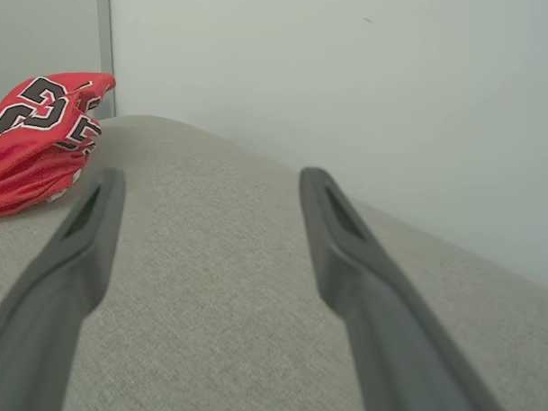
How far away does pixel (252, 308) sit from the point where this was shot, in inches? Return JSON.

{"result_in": 12.5}

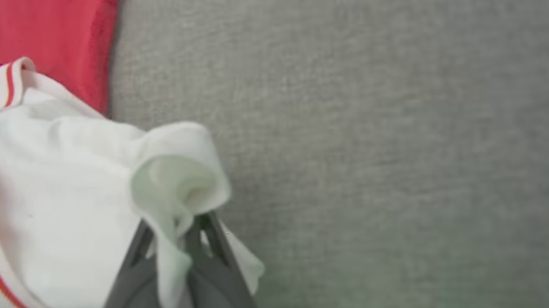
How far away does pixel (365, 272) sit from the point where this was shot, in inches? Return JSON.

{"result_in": 4.3}

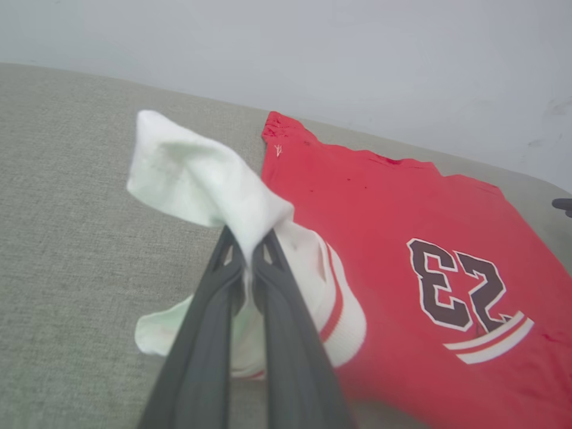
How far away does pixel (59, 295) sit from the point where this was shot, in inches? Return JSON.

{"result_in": 6.0}

